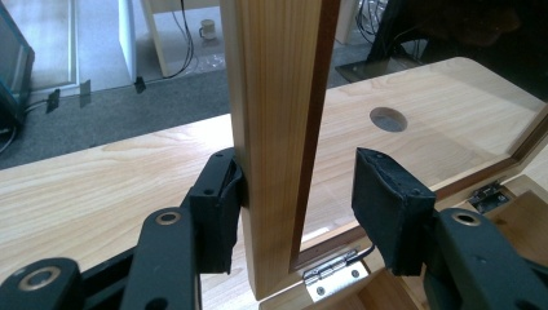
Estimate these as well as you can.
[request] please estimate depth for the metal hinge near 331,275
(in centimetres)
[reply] 16.2 cm
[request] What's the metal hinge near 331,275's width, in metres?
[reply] 0.016 m
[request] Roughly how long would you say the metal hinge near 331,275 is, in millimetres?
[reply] 36 mm
